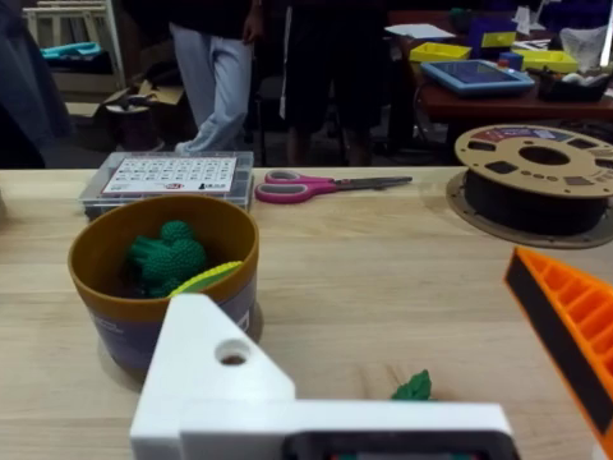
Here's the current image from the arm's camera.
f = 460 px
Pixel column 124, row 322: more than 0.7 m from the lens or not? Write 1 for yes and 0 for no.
0
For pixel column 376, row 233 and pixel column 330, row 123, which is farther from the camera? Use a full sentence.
As for pixel column 376, row 233 and pixel column 330, row 123, the farther away is pixel column 330, row 123.
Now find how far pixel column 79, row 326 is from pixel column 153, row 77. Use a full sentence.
A straight line from pixel column 153, row 77 to pixel column 79, row 326 would be 2.933 m long.
